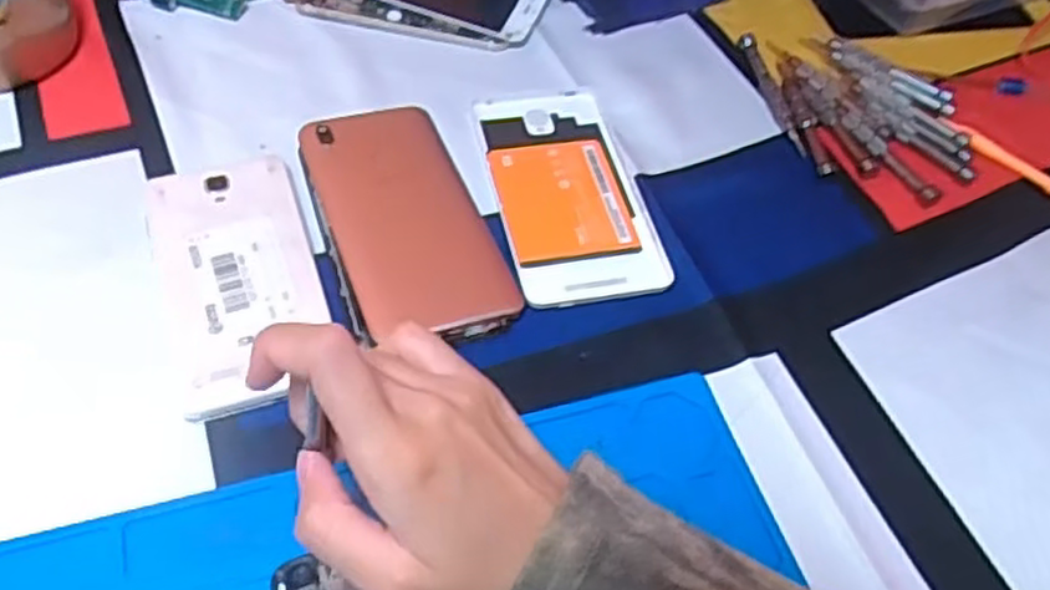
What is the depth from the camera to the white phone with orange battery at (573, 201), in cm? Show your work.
Edge pixels: (546, 96), (602, 301)
Physical size across the line of sight ≈ 11.3 cm
Size in the image = sqrt((602 - 546)^2 + (301 - 96)^2) = 213 px
Focal length ≈ 890 px
Distance from the camera = focal length * physical size / size in the image = 890 * 11.3 / 213 = 47.2 cm
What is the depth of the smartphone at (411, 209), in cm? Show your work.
Edge pixels: (370, 111), (447, 337)
Physical size across the line of sight ≈ 12.1 cm
Size in the image = sqrt((447 - 370)^2 + (337 - 111)^2) = 239 px
Distance from the camera = focal length * physical size / size in the image = 890 * 12.1 / 239 = 45.1 cm
